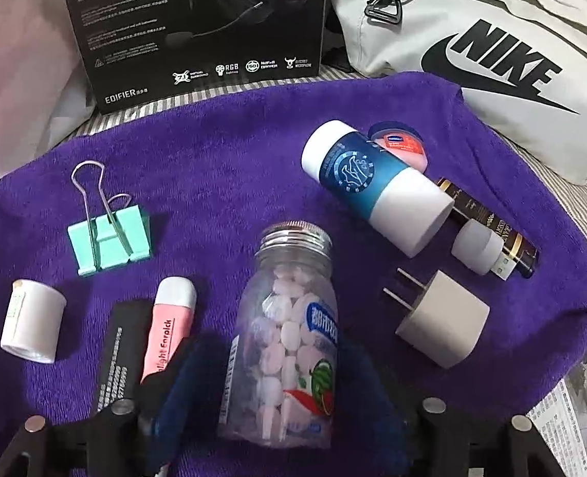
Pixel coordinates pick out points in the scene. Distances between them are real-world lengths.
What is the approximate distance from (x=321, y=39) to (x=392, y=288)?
23.3 cm

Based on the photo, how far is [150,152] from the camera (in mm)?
170

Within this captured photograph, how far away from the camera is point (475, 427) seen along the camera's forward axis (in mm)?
63

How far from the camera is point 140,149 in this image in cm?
16.7

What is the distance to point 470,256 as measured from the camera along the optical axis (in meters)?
0.137

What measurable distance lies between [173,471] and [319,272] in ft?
0.309

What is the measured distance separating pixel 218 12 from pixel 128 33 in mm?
74

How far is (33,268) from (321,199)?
16.9 cm

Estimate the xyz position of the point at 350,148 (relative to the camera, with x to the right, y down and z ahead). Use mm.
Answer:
(27, -43, 146)

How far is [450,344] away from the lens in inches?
4.08

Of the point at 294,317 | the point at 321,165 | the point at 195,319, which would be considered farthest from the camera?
the point at 321,165

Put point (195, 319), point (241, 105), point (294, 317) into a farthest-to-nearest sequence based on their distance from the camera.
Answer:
point (241, 105)
point (195, 319)
point (294, 317)

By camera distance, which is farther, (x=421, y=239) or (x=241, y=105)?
(x=241, y=105)

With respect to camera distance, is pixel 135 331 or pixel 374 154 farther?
pixel 374 154

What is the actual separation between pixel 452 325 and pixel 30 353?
17.5 cm

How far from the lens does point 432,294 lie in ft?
0.365

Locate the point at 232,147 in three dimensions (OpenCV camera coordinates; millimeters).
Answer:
(-37, -57, 188)

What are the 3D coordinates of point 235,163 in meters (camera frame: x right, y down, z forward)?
(-0.034, -0.046, 0.184)

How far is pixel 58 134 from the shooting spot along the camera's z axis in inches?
8.09

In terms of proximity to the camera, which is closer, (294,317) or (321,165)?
(294,317)

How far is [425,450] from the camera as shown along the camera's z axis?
59mm

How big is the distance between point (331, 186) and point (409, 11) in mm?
198

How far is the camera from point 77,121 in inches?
8.62
